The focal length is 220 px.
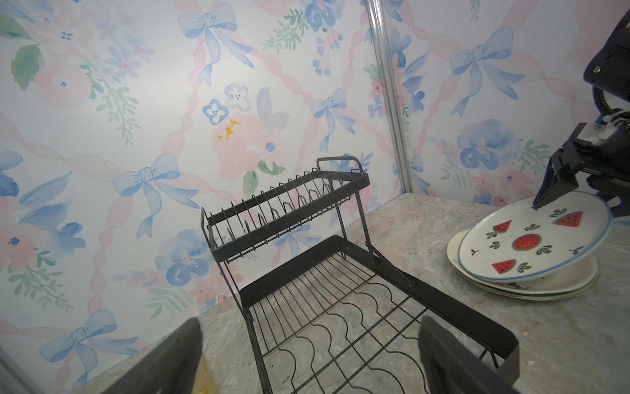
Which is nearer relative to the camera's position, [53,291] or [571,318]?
[571,318]

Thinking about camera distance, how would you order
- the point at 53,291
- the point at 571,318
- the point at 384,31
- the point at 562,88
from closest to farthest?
the point at 571,318 < the point at 562,88 < the point at 53,291 < the point at 384,31

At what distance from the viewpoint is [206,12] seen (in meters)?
0.561

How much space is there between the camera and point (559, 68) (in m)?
0.449

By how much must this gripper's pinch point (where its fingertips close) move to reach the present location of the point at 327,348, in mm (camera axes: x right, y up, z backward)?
(30, -179, -277)

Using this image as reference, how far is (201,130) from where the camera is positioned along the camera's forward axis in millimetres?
586

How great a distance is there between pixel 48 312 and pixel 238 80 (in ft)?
2.231

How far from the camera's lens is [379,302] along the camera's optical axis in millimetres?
417

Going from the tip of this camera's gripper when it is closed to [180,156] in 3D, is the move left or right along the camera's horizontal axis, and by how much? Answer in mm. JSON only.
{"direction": "left", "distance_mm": 336}

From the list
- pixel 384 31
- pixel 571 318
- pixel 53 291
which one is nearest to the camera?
pixel 571 318

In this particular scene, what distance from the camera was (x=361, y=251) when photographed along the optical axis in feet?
1.696

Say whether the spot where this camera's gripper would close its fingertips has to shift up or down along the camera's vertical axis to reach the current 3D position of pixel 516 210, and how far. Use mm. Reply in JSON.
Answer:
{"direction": "up", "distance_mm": 35}

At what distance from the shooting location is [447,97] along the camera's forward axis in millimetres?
655

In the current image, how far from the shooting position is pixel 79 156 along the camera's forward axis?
0.490m

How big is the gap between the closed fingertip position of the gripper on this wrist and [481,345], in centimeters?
33.9

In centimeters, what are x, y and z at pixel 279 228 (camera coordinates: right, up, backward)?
(-4.3, -3.5, -31.0)

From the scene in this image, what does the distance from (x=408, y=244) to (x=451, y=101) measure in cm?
41.8

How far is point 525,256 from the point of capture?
36.7 centimetres

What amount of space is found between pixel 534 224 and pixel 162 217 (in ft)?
2.641

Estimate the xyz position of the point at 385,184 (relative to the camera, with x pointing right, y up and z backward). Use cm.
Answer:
(29.6, 6.6, -87.3)

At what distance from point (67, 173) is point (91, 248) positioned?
0.542ft

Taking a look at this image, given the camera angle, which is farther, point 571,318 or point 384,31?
point 384,31

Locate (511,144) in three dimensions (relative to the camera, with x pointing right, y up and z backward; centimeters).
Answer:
(51.7, 13.8, -56.5)

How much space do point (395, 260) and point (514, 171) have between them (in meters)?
0.396

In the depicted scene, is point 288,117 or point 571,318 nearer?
point 571,318

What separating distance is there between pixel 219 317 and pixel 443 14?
946mm

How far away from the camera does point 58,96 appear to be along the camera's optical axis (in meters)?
0.466
